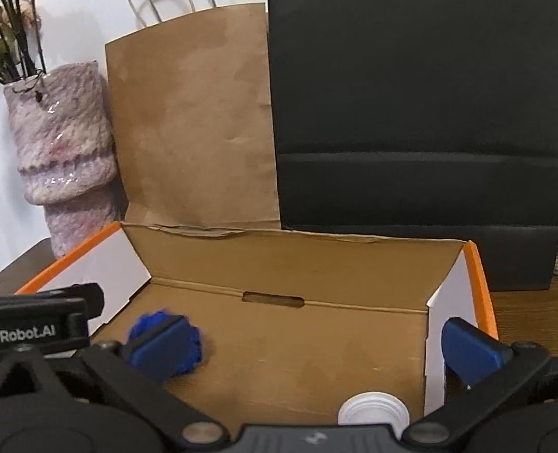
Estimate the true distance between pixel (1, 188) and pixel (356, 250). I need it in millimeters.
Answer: Around 660 millimeters.
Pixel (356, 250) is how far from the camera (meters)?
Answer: Around 0.299 meters.
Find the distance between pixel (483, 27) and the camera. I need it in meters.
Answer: Around 0.235 meters.
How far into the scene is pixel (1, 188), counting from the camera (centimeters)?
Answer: Around 58.6 centimeters.
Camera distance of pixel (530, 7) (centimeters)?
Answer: Around 21.4 centimeters.
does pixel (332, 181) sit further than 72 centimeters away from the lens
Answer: No.
